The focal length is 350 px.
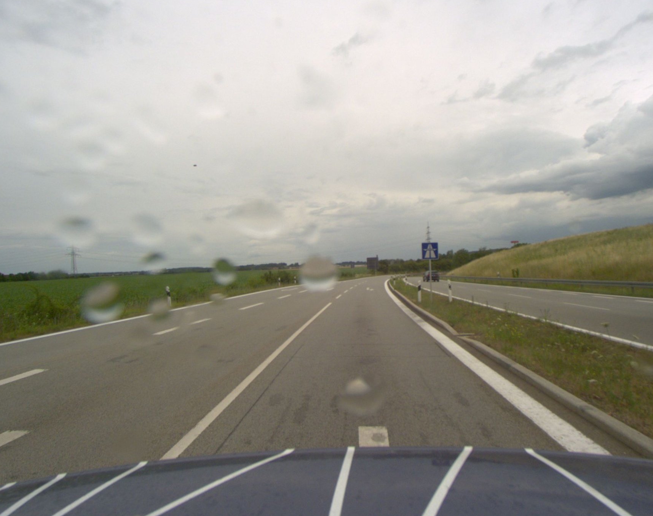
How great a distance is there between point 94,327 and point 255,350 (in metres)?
8.10

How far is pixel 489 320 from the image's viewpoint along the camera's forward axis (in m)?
10.2

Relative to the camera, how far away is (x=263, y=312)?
14.3 meters

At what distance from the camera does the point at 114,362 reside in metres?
6.86

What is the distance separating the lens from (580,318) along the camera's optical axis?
10404mm

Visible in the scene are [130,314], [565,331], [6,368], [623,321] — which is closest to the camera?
[6,368]

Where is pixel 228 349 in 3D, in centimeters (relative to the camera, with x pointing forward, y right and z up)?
(768, -210, -199)

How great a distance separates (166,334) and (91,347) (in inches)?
67.2

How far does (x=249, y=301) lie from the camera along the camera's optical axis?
20.7 meters

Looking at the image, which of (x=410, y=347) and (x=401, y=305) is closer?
(x=410, y=347)

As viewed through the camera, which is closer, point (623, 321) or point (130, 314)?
point (623, 321)

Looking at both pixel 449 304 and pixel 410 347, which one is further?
pixel 449 304

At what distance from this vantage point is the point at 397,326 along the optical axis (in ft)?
32.9

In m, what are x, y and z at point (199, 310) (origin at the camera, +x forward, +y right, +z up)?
(16.51, -5.80, -2.44)

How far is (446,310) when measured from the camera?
45.4ft

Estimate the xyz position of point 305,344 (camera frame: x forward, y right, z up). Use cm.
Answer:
(792, -44, -198)

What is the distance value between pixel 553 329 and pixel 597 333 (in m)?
1.43

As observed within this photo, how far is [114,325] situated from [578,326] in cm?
1473

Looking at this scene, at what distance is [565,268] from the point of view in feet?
105

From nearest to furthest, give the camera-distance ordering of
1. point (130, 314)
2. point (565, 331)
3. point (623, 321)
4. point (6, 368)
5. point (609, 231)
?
1. point (6, 368)
2. point (565, 331)
3. point (623, 321)
4. point (130, 314)
5. point (609, 231)

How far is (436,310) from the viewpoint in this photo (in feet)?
42.8

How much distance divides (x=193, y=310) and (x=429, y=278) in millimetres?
37933

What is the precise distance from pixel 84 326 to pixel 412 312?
455 inches
